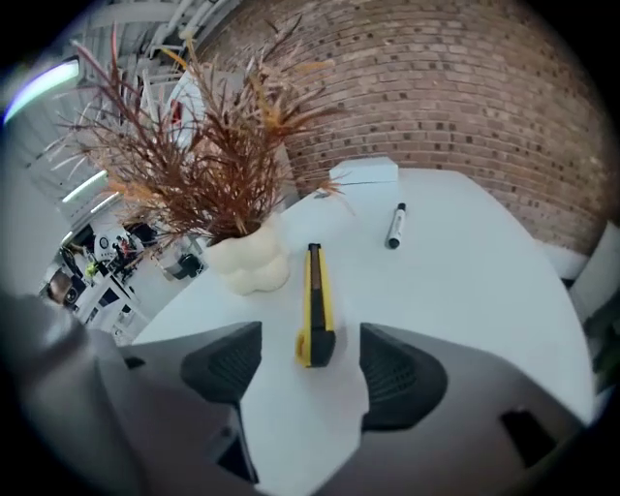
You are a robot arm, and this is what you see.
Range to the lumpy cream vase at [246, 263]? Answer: 15.0 centimeters
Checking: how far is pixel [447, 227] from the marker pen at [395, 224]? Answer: 10.3 centimeters
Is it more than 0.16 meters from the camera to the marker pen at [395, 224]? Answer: yes
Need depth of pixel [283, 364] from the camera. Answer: 11.0 centimeters
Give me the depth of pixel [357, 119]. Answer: 68.7 centimeters
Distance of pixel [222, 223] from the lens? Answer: 12.9 centimeters
